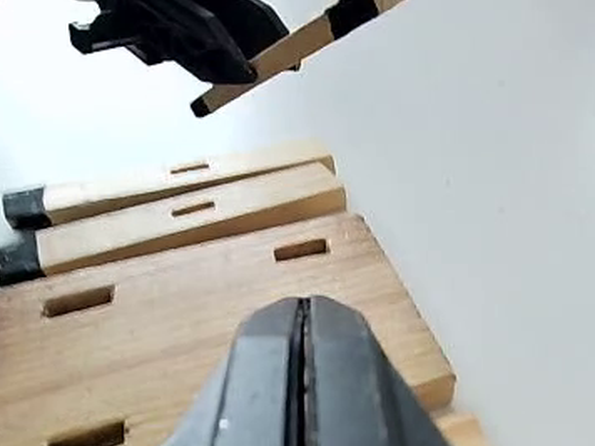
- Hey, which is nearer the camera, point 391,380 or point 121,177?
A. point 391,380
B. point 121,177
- A
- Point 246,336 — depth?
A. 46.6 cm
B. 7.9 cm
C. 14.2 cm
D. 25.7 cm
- B
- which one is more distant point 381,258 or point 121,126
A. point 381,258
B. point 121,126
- B
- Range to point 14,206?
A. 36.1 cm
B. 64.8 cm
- A
